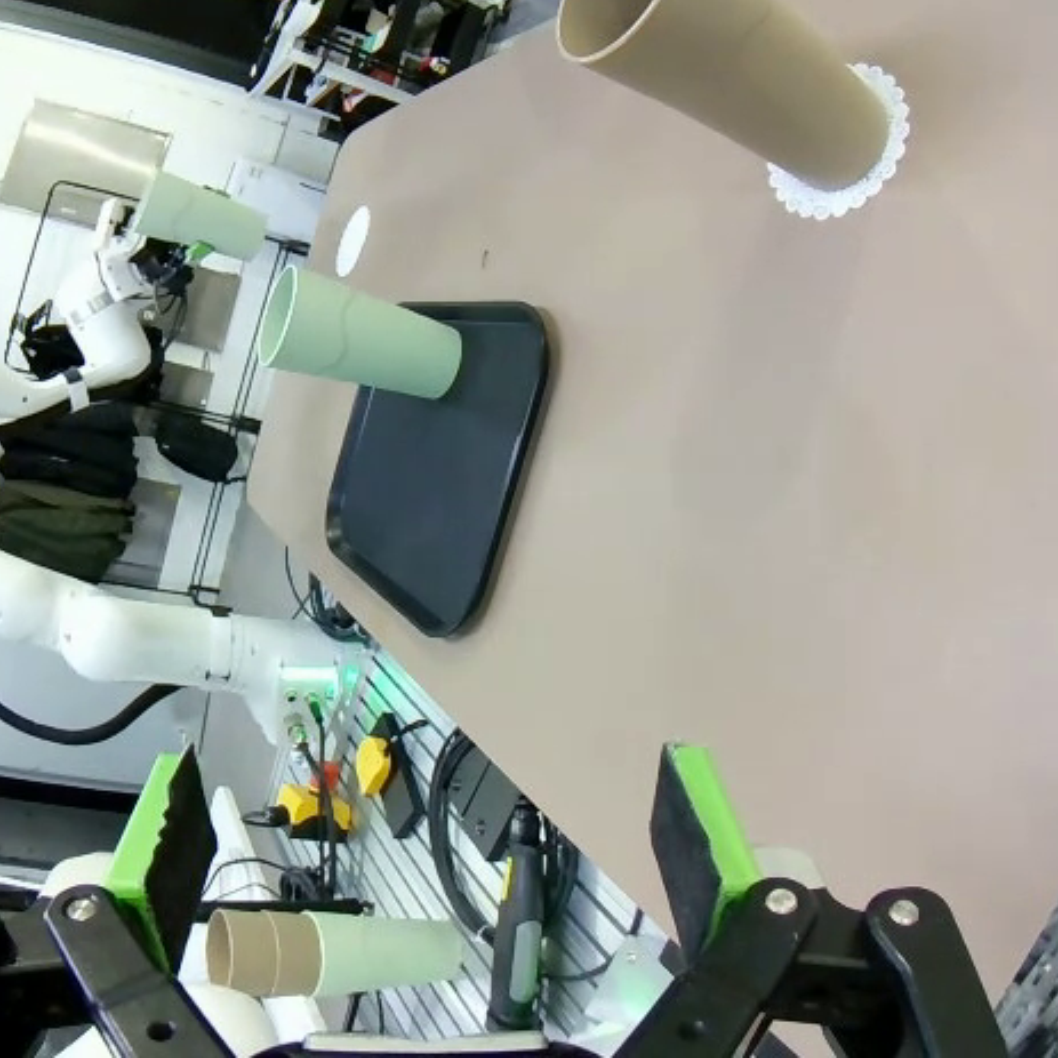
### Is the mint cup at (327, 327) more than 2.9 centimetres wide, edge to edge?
yes

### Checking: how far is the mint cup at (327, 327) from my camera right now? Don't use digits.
sixty-three centimetres

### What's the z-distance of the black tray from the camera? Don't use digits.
seventy-one centimetres

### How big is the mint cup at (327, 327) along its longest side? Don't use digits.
seventeen centimetres

